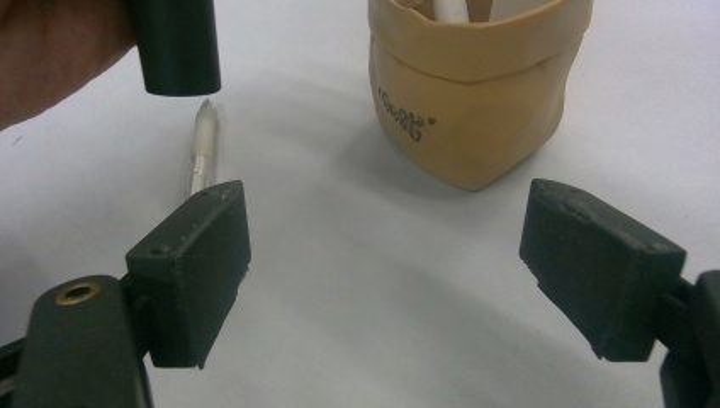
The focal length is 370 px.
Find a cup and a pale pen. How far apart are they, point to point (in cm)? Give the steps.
Cup: pixel (476, 94), depth ≈ 12.0 cm
Pale pen: pixel (201, 148), depth ≈ 20.3 cm
Offset in the image plane ≈ 12.5 cm
Depth offset = 20.3 - 12.0 = 8.3 cm
Distance = sqrt(offset in the image plane^2 + depth offset^2) = sqrt(12.5^2 + 8.3^2) = 15.0 cm
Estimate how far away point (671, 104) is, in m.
0.169
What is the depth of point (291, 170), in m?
0.190
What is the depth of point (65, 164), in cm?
23.0
